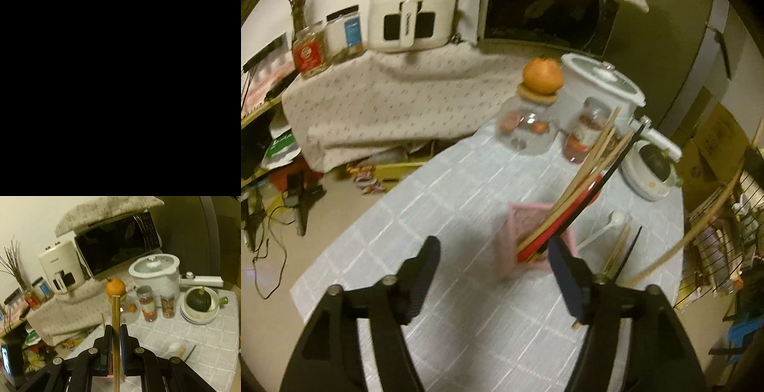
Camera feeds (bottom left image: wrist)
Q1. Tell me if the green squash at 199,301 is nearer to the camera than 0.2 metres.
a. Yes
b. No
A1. b. No

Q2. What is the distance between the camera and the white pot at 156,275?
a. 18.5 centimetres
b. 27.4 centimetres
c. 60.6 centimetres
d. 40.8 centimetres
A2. d. 40.8 centimetres

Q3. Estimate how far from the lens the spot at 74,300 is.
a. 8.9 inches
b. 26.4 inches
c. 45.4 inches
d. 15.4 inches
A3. b. 26.4 inches

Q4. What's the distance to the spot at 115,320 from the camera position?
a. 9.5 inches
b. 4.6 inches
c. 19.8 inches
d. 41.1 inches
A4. b. 4.6 inches

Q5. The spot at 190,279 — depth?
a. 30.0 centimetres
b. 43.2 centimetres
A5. b. 43.2 centimetres

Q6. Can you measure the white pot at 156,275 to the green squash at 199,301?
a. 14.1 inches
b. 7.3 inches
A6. b. 7.3 inches

